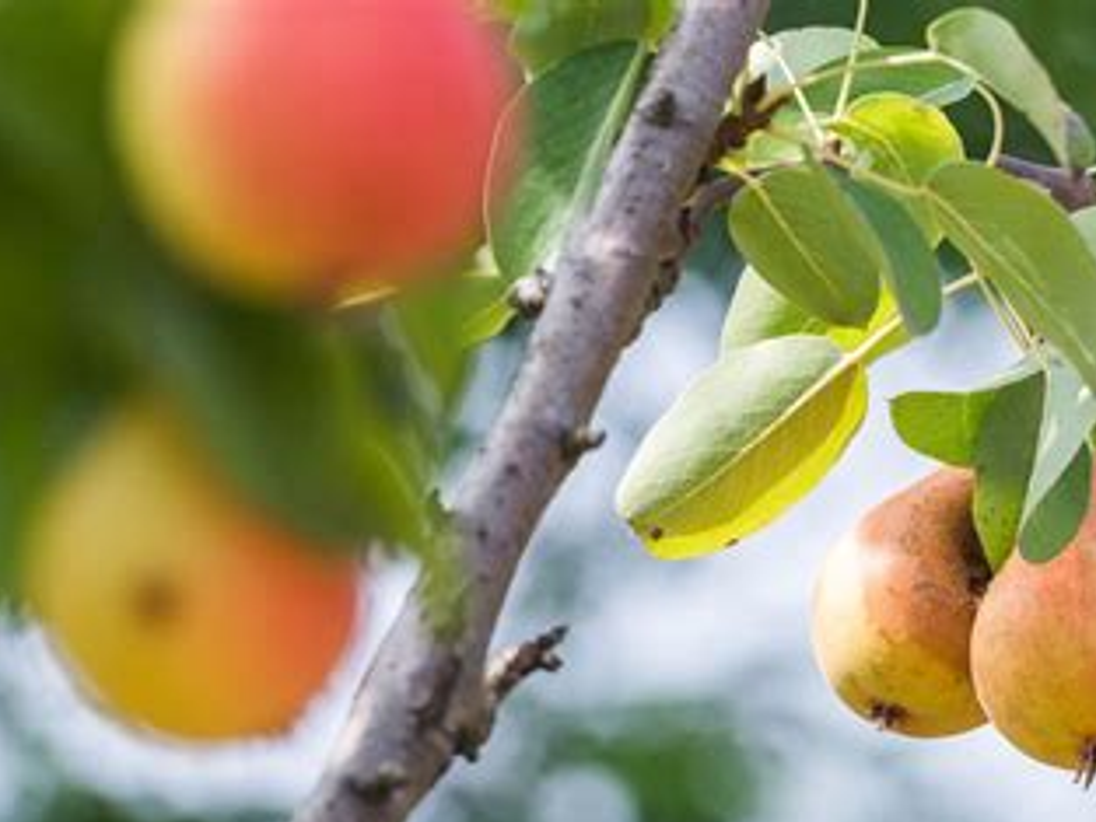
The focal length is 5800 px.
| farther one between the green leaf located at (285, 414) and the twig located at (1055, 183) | twig |
